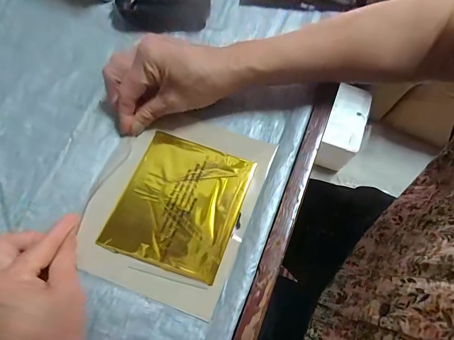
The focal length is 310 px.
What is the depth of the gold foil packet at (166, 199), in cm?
32.7
